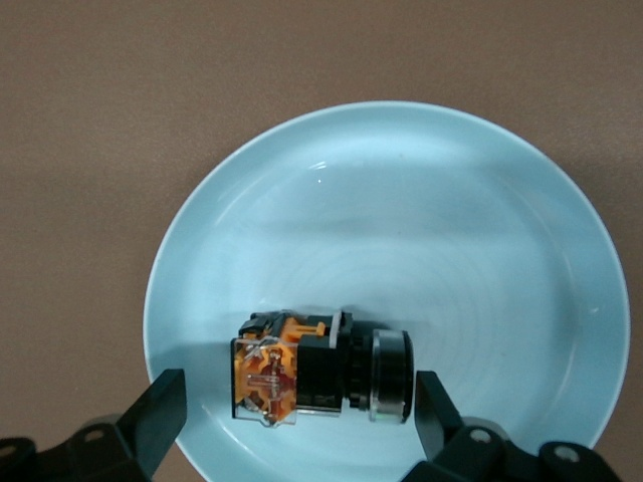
Vertical fingertip aim correction toward the light blue plate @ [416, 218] (wrist cam): up
the light blue plate left/right of gripper: right
the light blue plate z-depth (cm): 15.4
